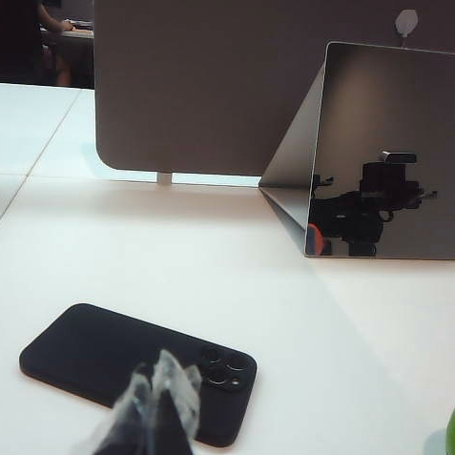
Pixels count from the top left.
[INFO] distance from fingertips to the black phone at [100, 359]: 23.6 cm
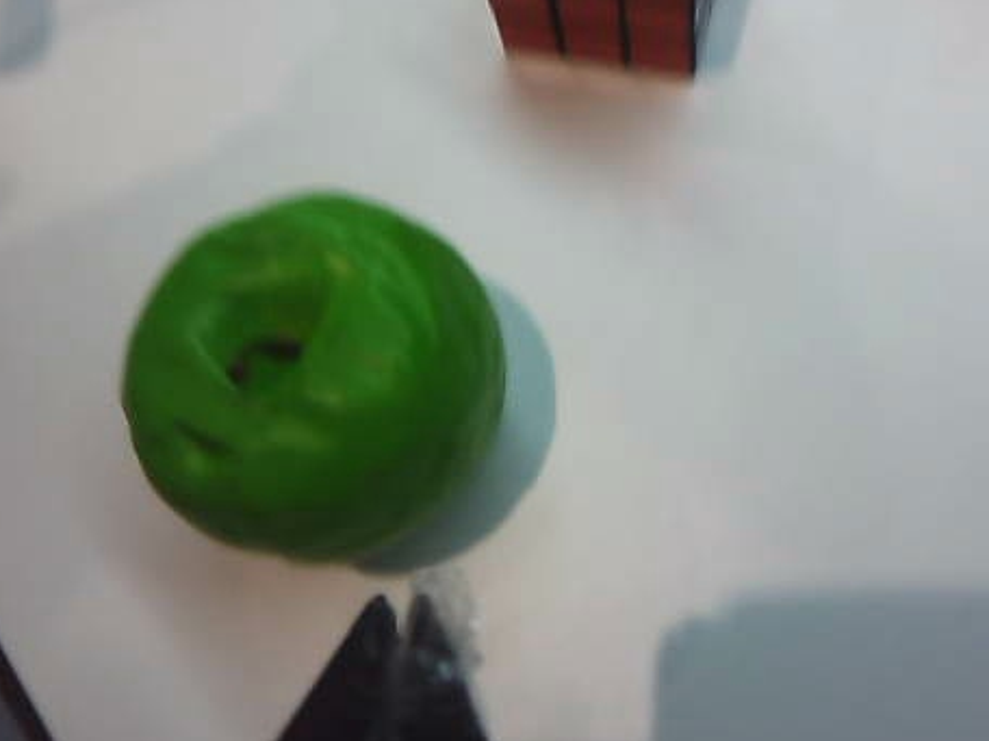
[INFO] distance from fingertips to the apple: 9.7 cm
